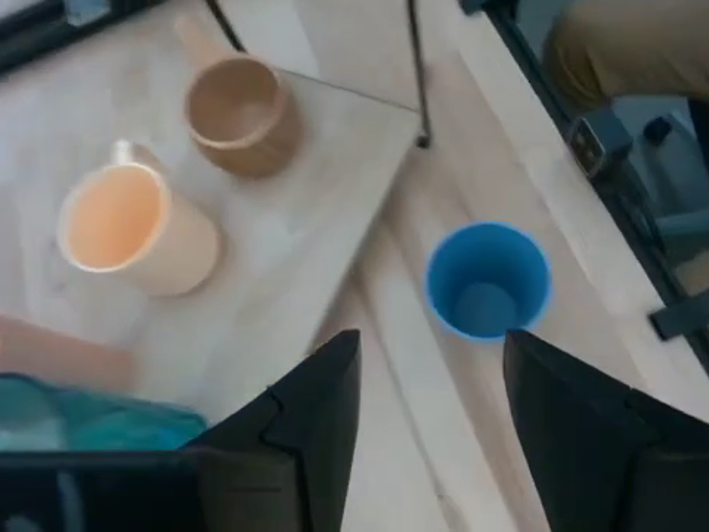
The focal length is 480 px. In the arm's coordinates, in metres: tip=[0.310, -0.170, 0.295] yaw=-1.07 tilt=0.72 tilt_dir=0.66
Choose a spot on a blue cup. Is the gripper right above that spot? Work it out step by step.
Blue cup: pixel (486, 268)
Spot straight below the gripper: (455, 422)
Error right in the image ≈ 0.032 m
Error up in the image ≈ 0.116 m
Image right, in the arm's axes = (cos(yaw), sin(yaw)) = (cos(-1.07), sin(-1.07)) = (0.480, -0.877)
Image up, in the arm's axes = (-sin(yaw), cos(yaw)) = (0.877, 0.480)
Move = error right × image right + error up × image up = 0.032 × (0.480, -0.877) + 0.116 × (0.877, 0.480) = (0.117, 0.028) m
New position = tip + move = (0.310, -0.170) + (0.117, 0.028) = (0.427, -0.142) m
Length of the move = √(0.117² + 0.028²) = 0.120 m
Lined up (within 0.02 m)? 0.120 ≥ 0.02, so no
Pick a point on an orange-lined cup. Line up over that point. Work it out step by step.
Orange-lined cup: pixel (172, 246)
Spot straight below the gripper: (455, 422)
Error right in the image ≈ -0.197 m
Error up in the image ≈ 0.118 m
Image right, in the arm's axes = (cos(yaw), sin(yaw)) = (cos(-1.07), sin(-1.07)) = (0.480, -0.877)
Image up, in the arm's axes = (-sin(yaw), cos(yaw)) = (0.877, 0.480)
Move = error right × image right + error up × image up = -0.197 × (0.480, -0.877) + 0.118 × (0.877, 0.480) = (0.009, 0.229) m
New position = tip + move = (0.310, -0.170) + (0.009, 0.229) = (0.319, 0.059) m
Length of the move = √(0.009² + 0.229²) = 0.229 m
Lined up already (within 0.02 m)? 0.229 ≥ 0.02, so no
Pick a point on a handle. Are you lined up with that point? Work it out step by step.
Handle: pixel (204, 52)
Spot straight below the gripper: (455, 422)
Error right in the image ≈ -0.191 m
Error up in the image ≈ 0.290 m
Image right, in the arm's axes = (cos(yaw), sin(yaw)) = (cos(-1.07), sin(-1.07)) = (0.480, -0.877)
Image up, in the arm's axes = (-sin(yaw), cos(yaw)) = (0.877, 0.480)
Move = error right × image right + error up × image up = -0.191 × (0.480, -0.877) + 0.290 × (0.877, 0.480) = (0.163, 0.307) m
New position = tip + move = (0.310, -0.170) + (0.163, 0.307) = (0.473, 0.137) m
Length of the move = √(0.163² + 0.307²) = 0.348 m
Lined up (within 0.02 m)? 0.348 ≥ 0.02, so no
